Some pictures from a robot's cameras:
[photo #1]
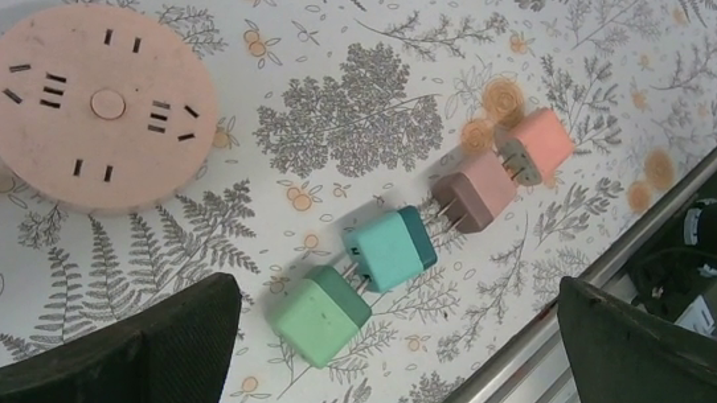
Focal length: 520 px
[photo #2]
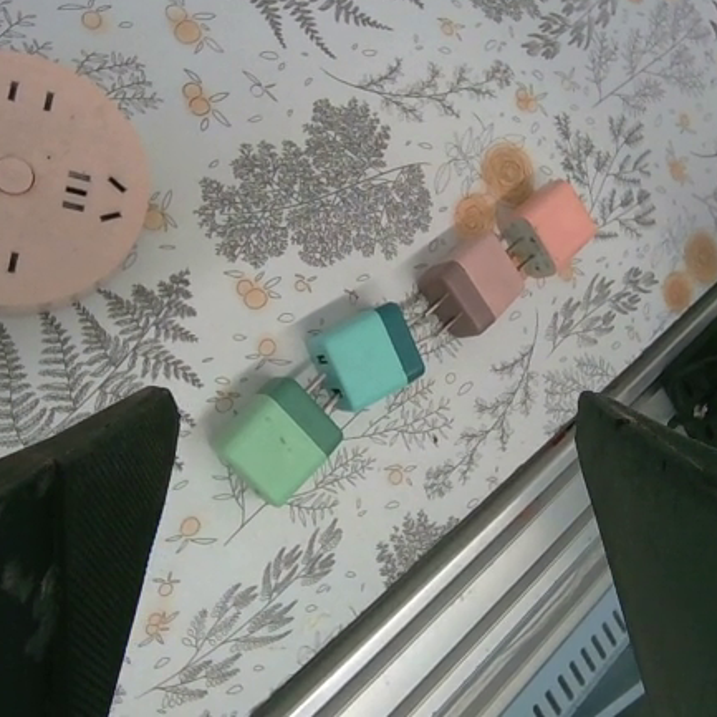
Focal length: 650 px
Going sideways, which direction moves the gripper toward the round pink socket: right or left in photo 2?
left

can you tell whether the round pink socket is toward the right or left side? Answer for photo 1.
left

